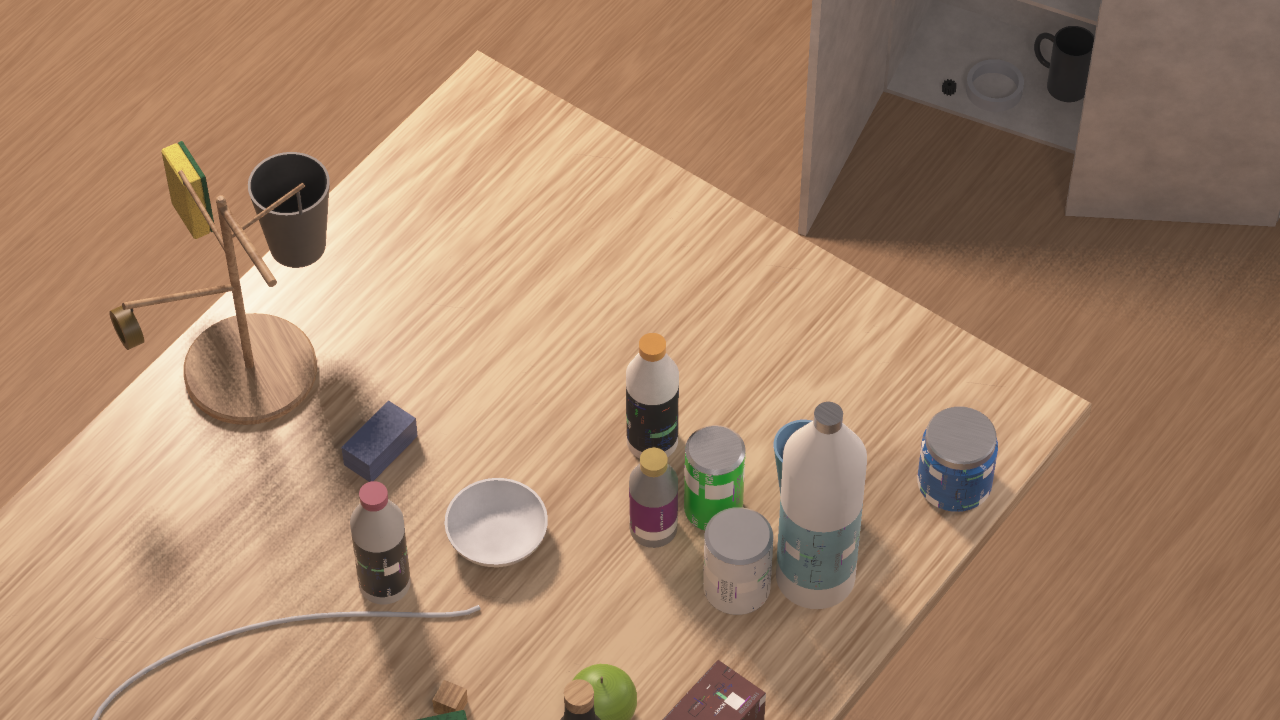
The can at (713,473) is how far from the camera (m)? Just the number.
3.4
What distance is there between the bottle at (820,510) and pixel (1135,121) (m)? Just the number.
1.7
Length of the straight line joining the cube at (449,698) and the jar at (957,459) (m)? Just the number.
0.6
